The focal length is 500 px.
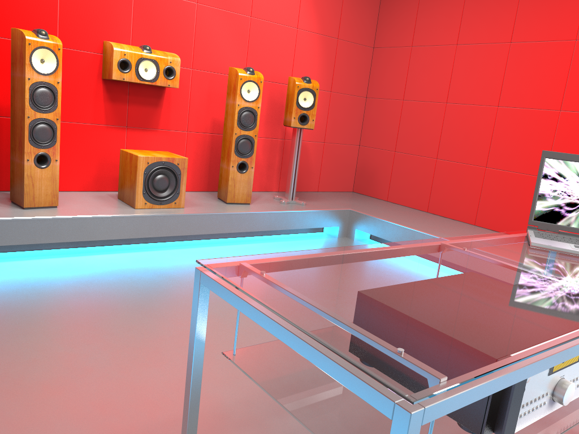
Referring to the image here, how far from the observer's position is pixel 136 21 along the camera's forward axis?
12.1ft

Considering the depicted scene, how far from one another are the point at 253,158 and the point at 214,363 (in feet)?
7.19

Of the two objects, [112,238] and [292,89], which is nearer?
[112,238]

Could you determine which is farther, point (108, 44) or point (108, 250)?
point (108, 44)

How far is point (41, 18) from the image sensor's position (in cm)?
331

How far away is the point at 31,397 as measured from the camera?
5.34 feet

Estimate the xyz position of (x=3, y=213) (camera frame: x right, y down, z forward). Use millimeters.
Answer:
(-1630, -21, 2859)

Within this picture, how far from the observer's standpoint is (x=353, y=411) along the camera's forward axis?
0.91 m

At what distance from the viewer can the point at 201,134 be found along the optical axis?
4.20m

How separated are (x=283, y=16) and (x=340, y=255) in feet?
12.3

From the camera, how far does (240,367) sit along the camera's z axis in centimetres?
102

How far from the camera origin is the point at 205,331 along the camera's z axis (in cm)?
102

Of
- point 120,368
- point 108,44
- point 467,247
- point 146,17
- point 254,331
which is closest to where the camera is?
point 467,247

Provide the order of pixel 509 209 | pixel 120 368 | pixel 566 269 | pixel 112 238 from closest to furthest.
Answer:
1. pixel 566 269
2. pixel 120 368
3. pixel 112 238
4. pixel 509 209

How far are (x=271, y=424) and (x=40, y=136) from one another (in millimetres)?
2254

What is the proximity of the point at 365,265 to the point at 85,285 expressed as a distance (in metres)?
1.96

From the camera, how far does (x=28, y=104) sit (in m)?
2.88

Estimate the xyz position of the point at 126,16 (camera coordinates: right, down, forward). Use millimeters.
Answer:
(-1179, -1453, 3624)

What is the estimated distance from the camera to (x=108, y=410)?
5.28 ft

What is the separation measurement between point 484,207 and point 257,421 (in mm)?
3186

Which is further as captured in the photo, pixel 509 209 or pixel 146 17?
pixel 509 209

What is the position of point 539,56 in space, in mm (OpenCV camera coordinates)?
(1899, -1221, 3807)

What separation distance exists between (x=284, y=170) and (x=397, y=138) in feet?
3.80
